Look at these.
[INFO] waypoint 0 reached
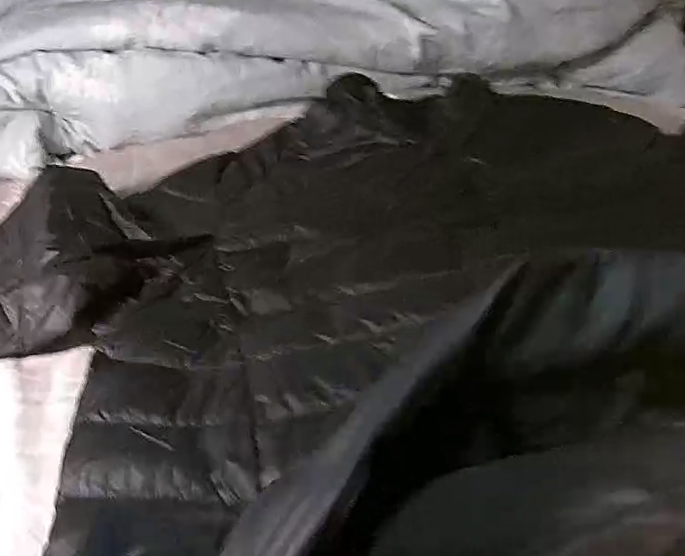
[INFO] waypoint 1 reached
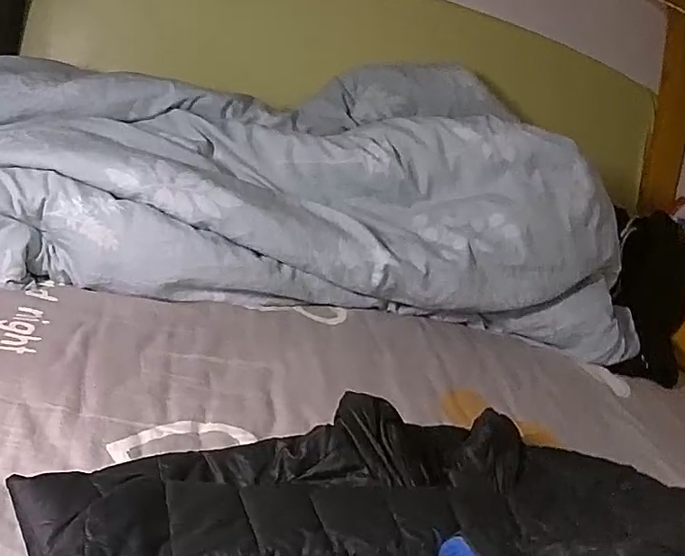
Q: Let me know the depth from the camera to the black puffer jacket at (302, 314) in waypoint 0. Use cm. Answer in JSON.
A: {"answer_cm": 31.2}
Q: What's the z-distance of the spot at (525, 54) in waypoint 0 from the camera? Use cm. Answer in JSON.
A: {"answer_cm": 60.8}
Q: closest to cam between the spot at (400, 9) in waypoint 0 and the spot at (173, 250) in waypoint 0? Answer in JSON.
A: {"answer": "spot at (173, 250) in waypoint 0"}
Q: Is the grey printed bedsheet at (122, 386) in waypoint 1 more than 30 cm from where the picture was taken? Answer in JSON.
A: {"answer": true}
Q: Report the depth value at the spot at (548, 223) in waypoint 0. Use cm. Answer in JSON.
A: {"answer_cm": 35.1}
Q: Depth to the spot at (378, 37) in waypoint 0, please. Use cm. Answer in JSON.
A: {"answer_cm": 58.8}
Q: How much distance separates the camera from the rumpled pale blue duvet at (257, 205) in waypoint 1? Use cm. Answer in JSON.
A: {"answer_cm": 67.1}
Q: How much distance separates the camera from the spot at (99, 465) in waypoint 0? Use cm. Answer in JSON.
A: {"answer_cm": 21.8}
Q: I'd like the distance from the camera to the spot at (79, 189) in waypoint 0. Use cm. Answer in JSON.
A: {"answer_cm": 40.2}
